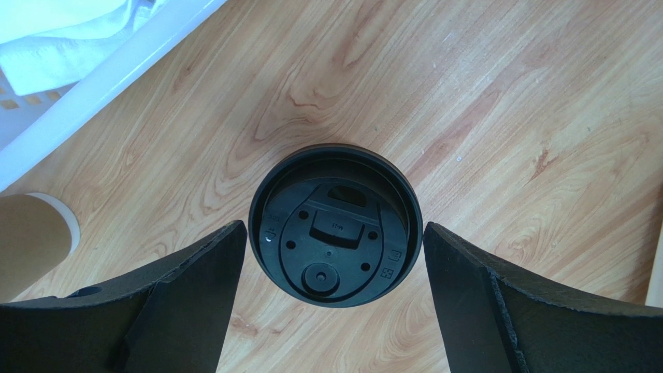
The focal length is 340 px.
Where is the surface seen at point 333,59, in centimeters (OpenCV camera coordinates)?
(-0.2, -9.0, 23.2)

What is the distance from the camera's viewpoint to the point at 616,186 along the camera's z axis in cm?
24.5

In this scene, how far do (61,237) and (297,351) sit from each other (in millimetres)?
220

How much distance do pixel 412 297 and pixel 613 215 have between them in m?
0.165

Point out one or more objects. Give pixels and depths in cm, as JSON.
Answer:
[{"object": "coffee cup", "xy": [31, 243], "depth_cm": 24.0}]

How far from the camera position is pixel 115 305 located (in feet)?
0.204

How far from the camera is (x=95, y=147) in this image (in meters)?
0.264

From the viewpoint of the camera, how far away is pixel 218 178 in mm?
265

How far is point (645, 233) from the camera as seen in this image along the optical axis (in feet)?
0.834

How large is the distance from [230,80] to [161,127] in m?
0.067

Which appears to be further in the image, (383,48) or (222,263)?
(383,48)

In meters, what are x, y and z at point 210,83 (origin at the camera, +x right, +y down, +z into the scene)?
(-0.091, -0.077, 0.243)

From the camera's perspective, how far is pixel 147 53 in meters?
0.138

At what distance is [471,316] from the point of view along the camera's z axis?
9.7cm

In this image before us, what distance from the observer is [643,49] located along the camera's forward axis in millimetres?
217

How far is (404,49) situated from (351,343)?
0.249 metres

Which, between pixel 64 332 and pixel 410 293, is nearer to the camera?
pixel 64 332

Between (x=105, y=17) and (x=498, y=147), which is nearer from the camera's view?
(x=105, y=17)
